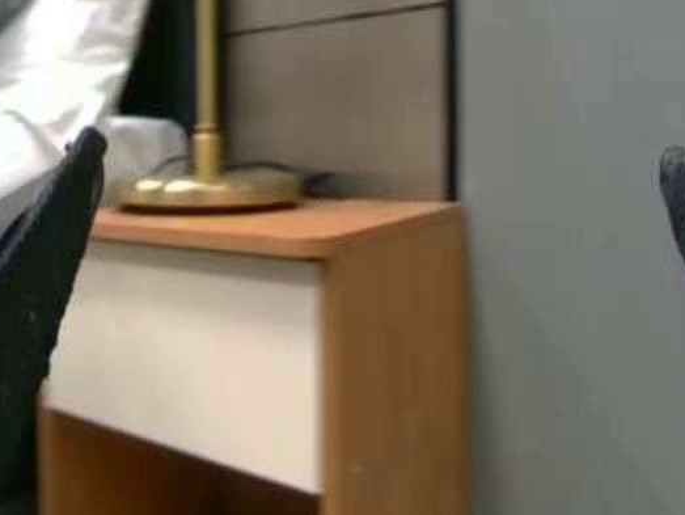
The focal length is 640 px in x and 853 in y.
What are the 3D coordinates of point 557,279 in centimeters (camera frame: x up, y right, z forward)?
(-1.8, 25.2, 75.6)

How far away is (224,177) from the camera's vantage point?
0.754 m

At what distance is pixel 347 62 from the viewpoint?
87.1 cm

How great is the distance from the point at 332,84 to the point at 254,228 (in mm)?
349

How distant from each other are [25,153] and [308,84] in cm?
38.1

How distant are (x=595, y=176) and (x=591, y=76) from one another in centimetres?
8.5

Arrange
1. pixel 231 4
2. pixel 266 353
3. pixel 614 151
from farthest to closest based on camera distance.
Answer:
pixel 231 4 > pixel 614 151 > pixel 266 353

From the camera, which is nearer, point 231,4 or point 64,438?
point 64,438

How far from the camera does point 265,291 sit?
22.27 inches

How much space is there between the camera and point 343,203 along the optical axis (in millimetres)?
814

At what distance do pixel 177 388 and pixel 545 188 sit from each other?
1.465ft

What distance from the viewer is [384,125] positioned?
85.4cm

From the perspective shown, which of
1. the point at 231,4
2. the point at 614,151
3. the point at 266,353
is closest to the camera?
the point at 266,353

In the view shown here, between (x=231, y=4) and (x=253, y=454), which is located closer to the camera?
(x=253, y=454)

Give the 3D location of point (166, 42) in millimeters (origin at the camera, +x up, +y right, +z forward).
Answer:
(248, -270, 957)

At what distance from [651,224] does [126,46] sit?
698mm

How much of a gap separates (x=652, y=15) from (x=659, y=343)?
0.878 ft

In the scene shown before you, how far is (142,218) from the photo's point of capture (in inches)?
26.87

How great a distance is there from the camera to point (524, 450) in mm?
798

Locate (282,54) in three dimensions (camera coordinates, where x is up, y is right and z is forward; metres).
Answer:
(0.226, -0.090, 0.925)

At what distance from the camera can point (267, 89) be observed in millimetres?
945

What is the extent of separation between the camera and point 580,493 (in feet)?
2.516
